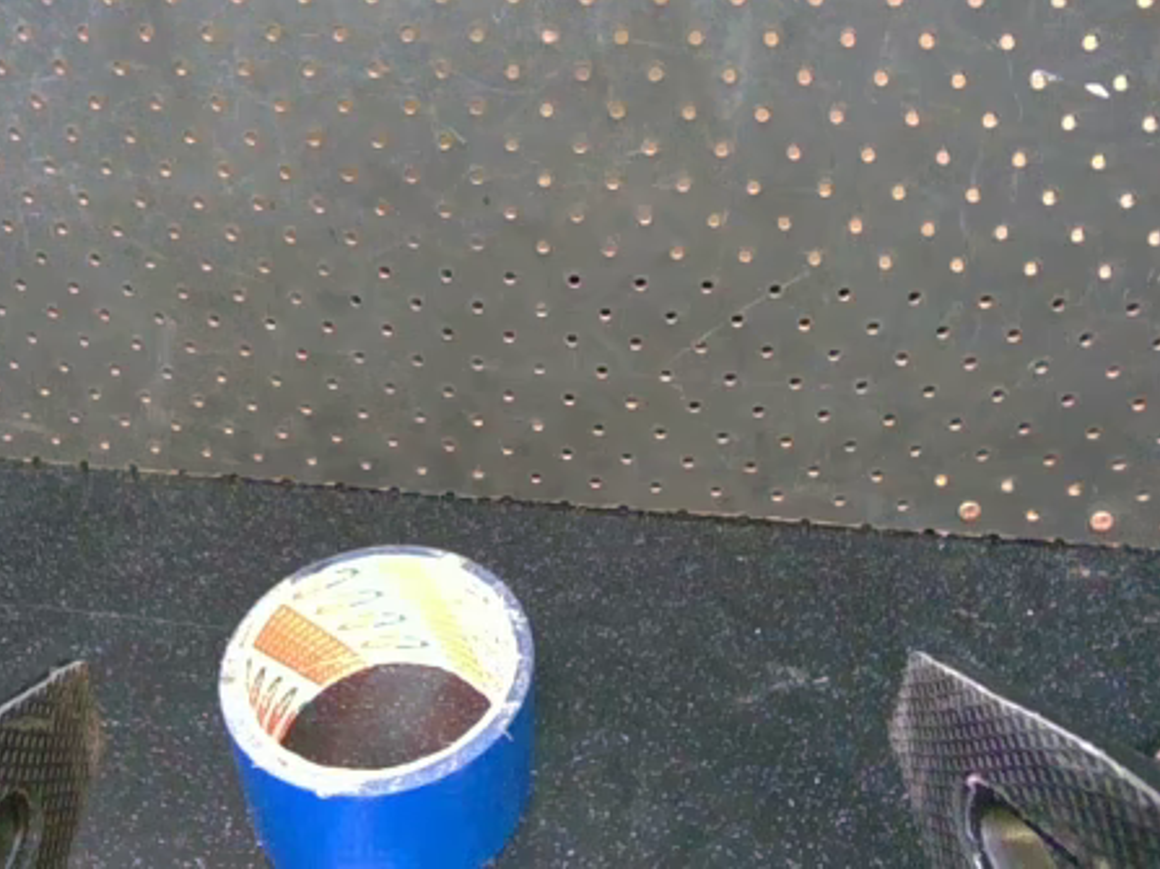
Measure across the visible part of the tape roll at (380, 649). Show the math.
Actual size ≈ 8.2 cm
Edge pixels: (224, 708), (530, 708)
Apparent size = 530 - 224 = 306 px
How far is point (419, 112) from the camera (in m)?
0.316
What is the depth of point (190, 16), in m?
0.314
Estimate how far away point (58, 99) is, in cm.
33.6
